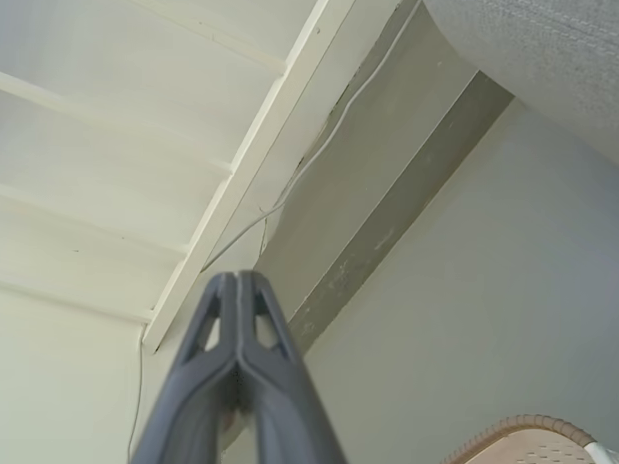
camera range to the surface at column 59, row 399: 35.8 inches
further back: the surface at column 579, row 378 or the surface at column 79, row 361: the surface at column 79, row 361
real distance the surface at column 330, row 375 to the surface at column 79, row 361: 20.2 inches
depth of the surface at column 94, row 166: 38.3 inches
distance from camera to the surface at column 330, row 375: 33.2 inches
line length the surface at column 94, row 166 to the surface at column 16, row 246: 9.0 inches
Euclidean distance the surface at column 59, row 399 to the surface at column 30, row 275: 10.2 inches
